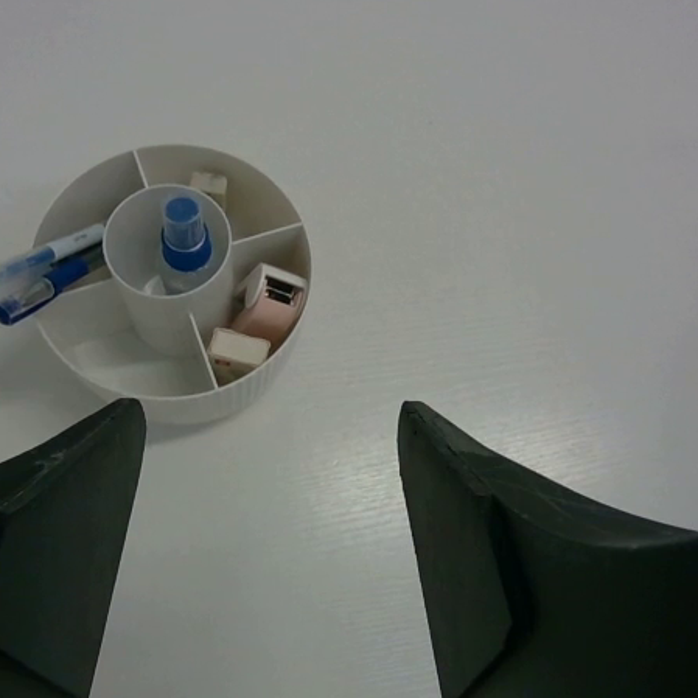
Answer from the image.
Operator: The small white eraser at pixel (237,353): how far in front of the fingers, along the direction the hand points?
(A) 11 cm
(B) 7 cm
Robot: (A) 11 cm
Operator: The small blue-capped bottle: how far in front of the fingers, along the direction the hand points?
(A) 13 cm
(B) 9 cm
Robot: (A) 13 cm
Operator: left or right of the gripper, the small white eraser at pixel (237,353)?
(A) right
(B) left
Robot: (B) left
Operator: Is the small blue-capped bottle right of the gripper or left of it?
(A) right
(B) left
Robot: (B) left
